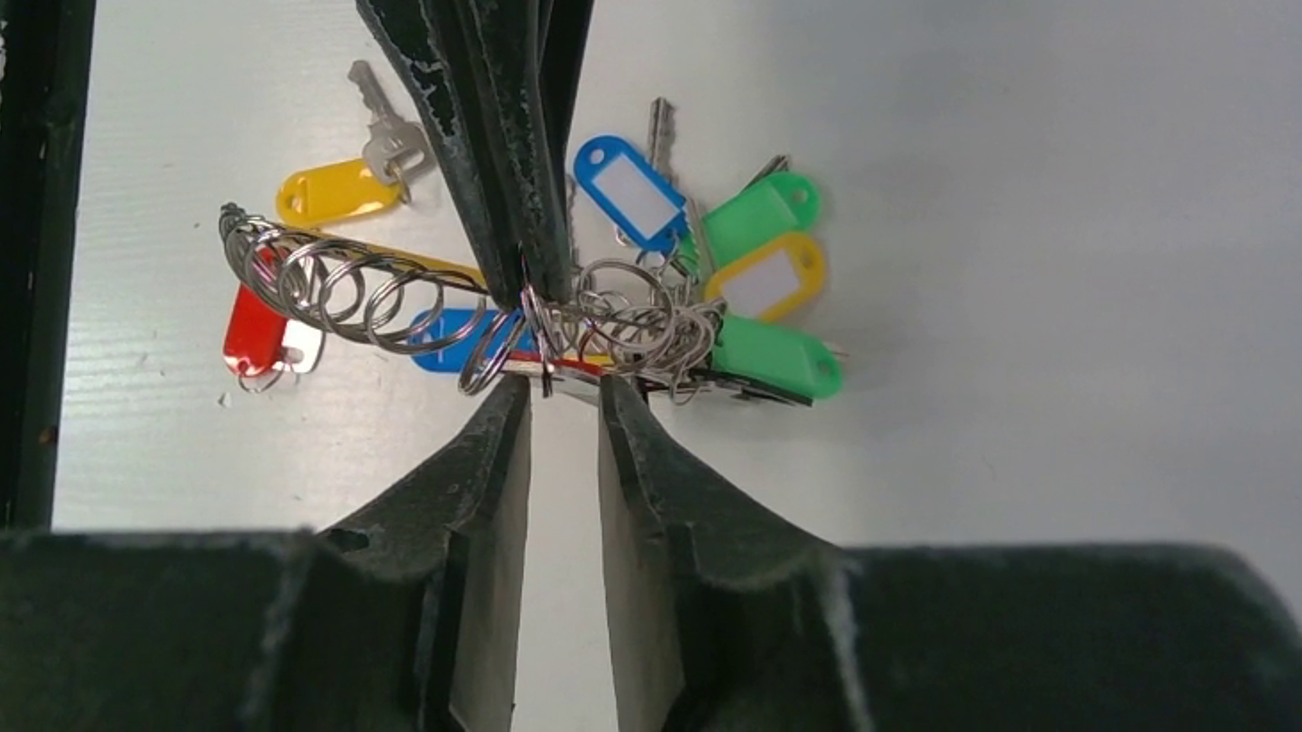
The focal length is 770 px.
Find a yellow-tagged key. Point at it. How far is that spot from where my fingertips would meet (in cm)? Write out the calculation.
Where the fingertips would meet: pixel (561, 393), depth ≈ 14.9 cm
Yellow-tagged key: pixel (772, 278), depth ≈ 24.4 cm
Ahead = object depth - fingertip depth = 24.4 - 14.9 = 9.5 cm
Right of the fingertips ≈ 6.6 cm
Down from the fingertips ≈ -2.6 cm
Total distance = √(ahead² + right² + down²) = √(9.5² + 6.6² + (-2.6)²) = 11.9 cm
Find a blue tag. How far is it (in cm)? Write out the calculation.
Location: (634, 196)
Edges: (583, 144), (678, 239)
Apparent size = √((678 - 583)² + (239 - 144)²) = 134 px
Real size ≈ 4.7 cm
Depth = focal length · real size / apparent size = 770 · 4.7 / 134 = 27.0 cm
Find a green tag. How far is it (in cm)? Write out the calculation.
Location: (772, 353)
Edges: (771, 383), (788, 329)
Apparent size = √((788 - 771)² + (383 - 329)²) = 57 px
Real size ≈ 1.6 cm
Depth = focal length · real size / apparent size = 770 · 1.6 / 57 = 21.6 cm
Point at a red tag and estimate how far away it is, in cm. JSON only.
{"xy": [257, 358], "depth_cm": 27.6}
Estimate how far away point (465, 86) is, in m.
0.117
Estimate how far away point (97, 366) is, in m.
0.293
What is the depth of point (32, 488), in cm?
30.6
